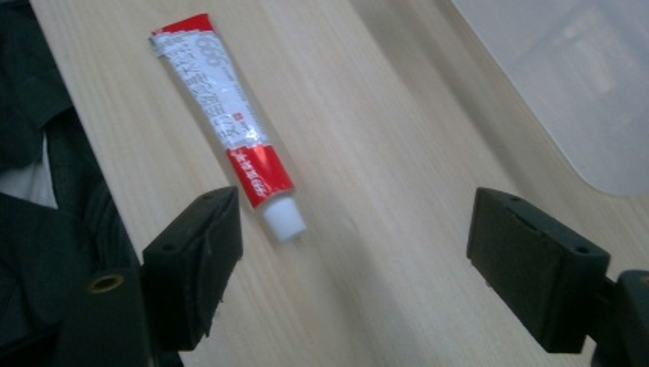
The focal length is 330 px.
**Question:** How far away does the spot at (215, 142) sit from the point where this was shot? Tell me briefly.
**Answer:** Its depth is about 164 mm.

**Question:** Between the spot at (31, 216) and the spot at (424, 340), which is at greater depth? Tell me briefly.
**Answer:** It's the spot at (31, 216).

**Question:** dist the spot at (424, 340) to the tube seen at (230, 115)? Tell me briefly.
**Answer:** Around 138 mm.

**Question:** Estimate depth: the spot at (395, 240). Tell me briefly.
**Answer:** Close to 164 mm.

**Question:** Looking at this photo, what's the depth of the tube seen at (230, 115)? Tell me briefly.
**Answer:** About 150 mm.

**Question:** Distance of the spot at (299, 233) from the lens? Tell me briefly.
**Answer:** That's 150 mm.

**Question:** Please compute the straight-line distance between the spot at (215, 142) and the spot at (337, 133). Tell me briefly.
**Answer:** Around 62 mm, point to point.

